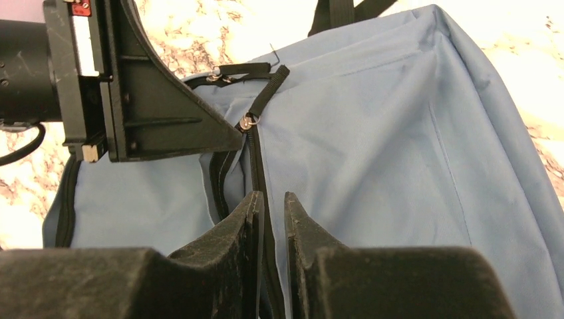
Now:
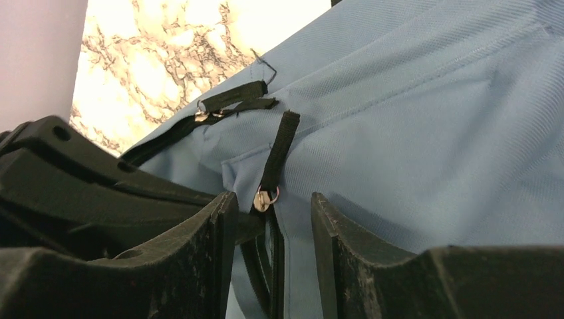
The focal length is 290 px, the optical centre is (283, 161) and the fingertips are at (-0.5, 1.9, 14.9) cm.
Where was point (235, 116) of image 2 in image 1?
[241, 83]
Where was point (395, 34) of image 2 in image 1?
[352, 46]
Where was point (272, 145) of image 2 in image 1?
[262, 89]
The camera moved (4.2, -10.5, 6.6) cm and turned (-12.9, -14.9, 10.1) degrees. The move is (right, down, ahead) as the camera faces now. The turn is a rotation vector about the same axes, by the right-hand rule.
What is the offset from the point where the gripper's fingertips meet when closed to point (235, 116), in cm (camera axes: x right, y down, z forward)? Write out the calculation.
Match in image 1: (241, 83)
Lens distortion: small
Corrected for the turn = (241, 83) rotated by (12.9, 14.9, -10.1) degrees = (296, 11)
Parallax in y = 11 − 116 = -105 px
Pixels from centre = 11 − 161 = -150 px
Depth = (focal length × move down − pixels from centre × move ahead) ÷ parallax = (290 × (-10.5) − (-150) × 6.6) ÷ (-105) = (-3045 − (-990)) ÷ (-105) = -2055 ÷ (-105) = 19.6 cm
Right of the camera = (x − centre x) × depth ÷ focal length = (235 − 283) × 19.6 ÷ 290 = -3.2 cm
Down from the camera = (y − centre y) × depth ÷ focal length = (116 − 161) × 19.6 ÷ 290 = -3.0 cm
From the fingertips = (right, down, depth) − fingertips = (-3.2, -3.0, 19.6) − (-0.5, 1.9, 14.9) = (-2.7, -4.9, 4.7) cm
Would closing now pinch that exact spot? no
